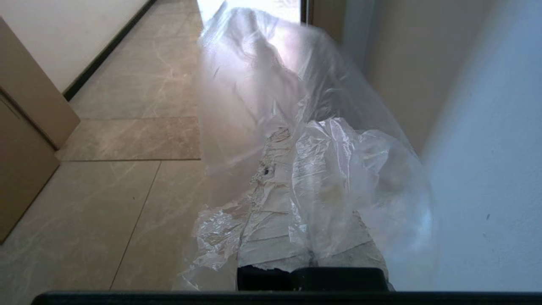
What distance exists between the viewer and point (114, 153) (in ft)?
3.583

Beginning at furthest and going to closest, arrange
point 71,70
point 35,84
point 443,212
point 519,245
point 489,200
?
point 71,70 > point 35,84 > point 443,212 > point 489,200 > point 519,245

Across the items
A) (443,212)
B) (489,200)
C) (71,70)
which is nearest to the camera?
(489,200)

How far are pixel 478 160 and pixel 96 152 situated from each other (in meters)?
1.238

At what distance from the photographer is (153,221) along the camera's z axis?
0.874 metres

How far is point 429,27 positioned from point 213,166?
2.547 ft

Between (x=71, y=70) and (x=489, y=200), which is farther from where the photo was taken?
(x=71, y=70)

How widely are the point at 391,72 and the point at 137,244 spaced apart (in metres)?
0.821

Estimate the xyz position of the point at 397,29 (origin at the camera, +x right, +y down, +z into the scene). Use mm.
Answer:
(226, -224, 491)

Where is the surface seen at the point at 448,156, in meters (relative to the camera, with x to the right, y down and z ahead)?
(0.226, 0.003, 0.350)

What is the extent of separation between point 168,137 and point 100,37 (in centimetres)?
99.0

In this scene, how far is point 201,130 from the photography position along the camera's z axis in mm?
1119

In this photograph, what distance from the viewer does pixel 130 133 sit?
1172 millimetres

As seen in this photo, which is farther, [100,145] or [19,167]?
[100,145]

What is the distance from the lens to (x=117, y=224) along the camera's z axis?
87.2 cm

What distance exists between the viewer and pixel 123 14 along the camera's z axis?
6.104 ft

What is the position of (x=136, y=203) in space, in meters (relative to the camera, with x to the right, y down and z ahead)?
(-0.455, 0.168, 0.924)

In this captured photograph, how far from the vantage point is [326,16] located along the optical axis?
2.098 feet

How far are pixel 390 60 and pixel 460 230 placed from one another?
0.336m

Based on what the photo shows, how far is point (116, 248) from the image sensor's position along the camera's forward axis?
32.20 inches

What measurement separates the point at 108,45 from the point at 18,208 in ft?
3.835

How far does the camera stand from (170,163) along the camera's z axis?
40.95 inches

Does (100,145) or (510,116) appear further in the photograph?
(100,145)
